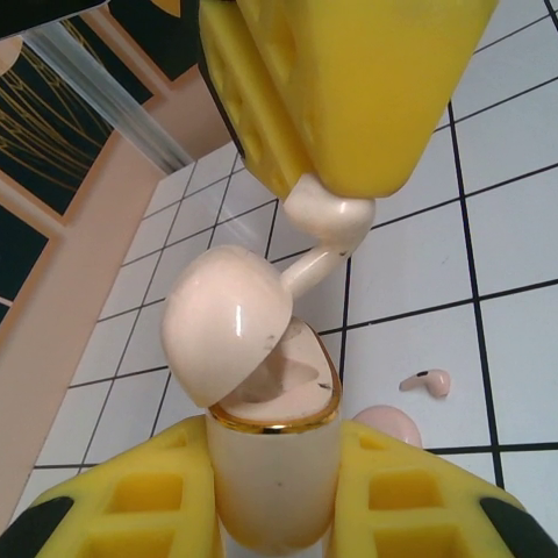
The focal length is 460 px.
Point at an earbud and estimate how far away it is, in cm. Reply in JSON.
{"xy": [435, 380], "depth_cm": 28.3}
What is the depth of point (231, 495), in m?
0.07
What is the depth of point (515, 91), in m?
0.40
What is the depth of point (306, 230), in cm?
9.2
